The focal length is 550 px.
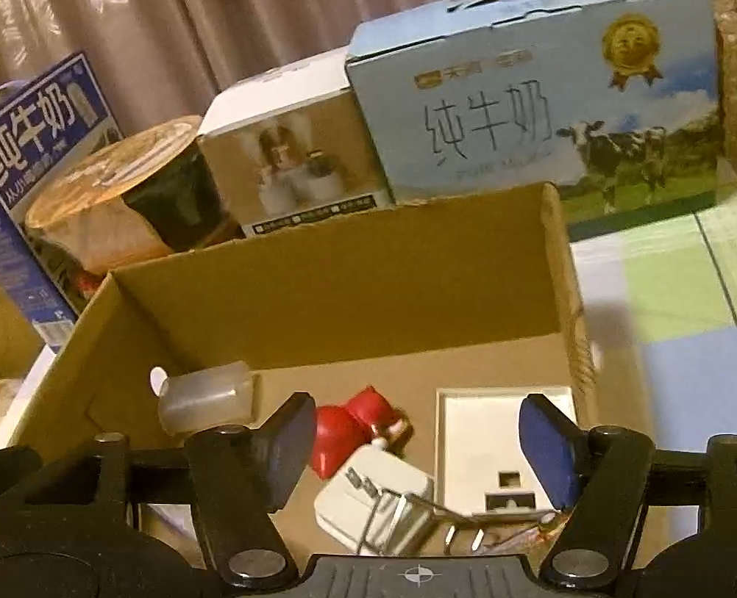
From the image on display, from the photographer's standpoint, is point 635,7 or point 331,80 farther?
point 331,80

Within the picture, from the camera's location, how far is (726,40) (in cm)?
37.1

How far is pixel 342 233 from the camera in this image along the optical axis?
1.103 feet

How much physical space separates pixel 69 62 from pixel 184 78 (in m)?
0.929

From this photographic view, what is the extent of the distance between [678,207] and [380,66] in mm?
273

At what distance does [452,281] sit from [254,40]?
46.51 inches

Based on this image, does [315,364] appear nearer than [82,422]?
No

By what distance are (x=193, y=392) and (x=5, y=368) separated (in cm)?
107.9

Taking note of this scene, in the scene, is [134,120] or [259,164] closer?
[259,164]

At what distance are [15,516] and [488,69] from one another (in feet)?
1.189

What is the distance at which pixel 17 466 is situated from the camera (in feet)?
0.555

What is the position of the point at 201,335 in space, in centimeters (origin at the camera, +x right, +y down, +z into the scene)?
(-13.3, 2.9, 42.4)

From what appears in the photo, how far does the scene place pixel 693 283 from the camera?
0.356m

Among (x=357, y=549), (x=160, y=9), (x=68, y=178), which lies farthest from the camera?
(x=160, y=9)

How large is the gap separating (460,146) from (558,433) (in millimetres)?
317

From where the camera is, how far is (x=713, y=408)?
0.284 m

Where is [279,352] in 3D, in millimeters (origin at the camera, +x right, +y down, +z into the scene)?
(-69, 42, 425)

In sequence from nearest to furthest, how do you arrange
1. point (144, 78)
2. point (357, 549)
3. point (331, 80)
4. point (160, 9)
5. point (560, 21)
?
point (357, 549), point (560, 21), point (331, 80), point (160, 9), point (144, 78)

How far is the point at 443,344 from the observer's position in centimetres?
39.4

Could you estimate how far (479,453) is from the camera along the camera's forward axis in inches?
12.27

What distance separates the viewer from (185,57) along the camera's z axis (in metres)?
1.317

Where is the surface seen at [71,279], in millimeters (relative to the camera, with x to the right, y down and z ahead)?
(-319, -17, 528)

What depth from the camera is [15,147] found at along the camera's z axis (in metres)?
0.455
